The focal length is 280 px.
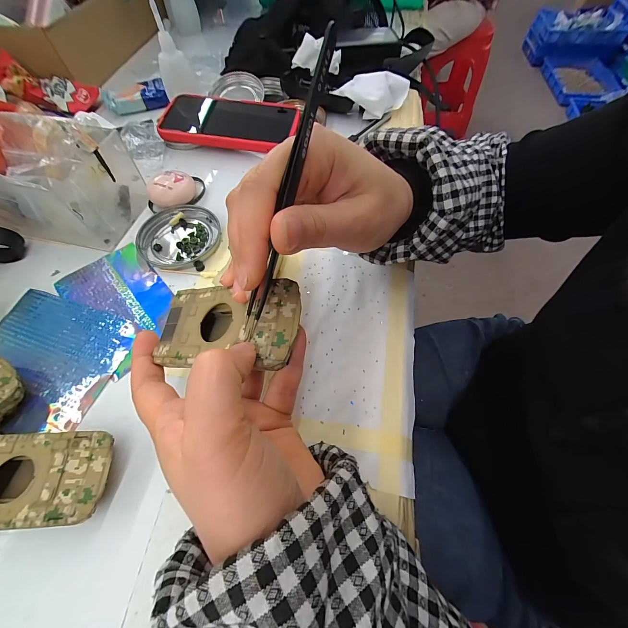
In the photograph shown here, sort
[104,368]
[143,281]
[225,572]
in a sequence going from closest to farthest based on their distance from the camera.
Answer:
[225,572] → [104,368] → [143,281]

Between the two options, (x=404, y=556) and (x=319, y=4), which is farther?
(x=319, y=4)

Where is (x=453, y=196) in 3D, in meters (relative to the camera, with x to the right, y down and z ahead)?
(0.089, -0.075, 0.180)

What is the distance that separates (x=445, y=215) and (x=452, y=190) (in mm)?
15

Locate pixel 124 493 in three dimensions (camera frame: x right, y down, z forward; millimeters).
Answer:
(-125, 118, 184)

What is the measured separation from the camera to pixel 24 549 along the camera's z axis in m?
0.17

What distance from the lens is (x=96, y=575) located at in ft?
0.55

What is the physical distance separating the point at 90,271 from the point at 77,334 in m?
0.06

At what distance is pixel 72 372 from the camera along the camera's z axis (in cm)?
22.2

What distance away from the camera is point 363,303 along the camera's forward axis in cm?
25.0

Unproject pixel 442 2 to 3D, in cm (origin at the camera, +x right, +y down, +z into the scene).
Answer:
(54.5, -131.6, 118.8)

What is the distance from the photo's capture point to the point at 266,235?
12.2 centimetres

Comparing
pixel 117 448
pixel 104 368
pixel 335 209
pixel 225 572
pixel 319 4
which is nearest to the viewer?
pixel 225 572

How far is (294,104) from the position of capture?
1.317ft

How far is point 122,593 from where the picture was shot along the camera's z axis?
0.16 m

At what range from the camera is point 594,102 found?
70.30 inches

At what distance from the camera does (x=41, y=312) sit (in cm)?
24.6

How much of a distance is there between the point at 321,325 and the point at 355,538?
15.5 centimetres

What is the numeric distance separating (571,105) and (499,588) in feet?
8.87

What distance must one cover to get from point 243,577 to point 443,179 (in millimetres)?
213

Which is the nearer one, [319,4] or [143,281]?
[143,281]

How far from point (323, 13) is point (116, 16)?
0.33 m

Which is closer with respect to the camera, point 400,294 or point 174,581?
point 174,581
